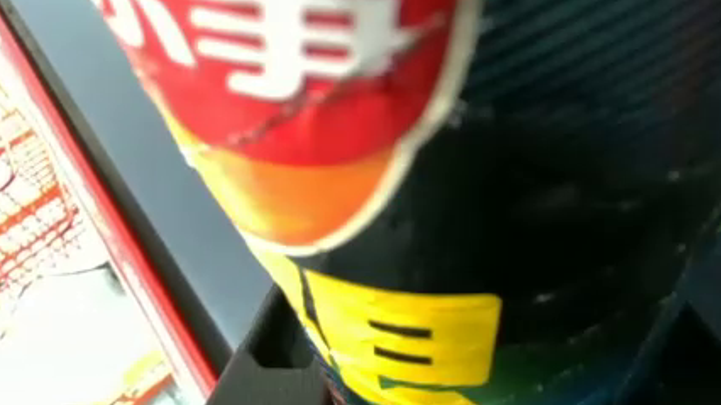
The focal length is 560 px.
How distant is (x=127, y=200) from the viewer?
26.7cm

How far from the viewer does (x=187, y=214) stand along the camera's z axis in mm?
255

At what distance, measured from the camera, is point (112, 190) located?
27.1 cm

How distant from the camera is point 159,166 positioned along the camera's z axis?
0.276 meters

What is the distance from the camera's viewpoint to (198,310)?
0.222 m

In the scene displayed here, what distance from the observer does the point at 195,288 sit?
0.751 feet

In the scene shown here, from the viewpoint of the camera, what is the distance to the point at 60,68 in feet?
1.100

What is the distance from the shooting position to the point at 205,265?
0.235 metres

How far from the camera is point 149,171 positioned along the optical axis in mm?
276
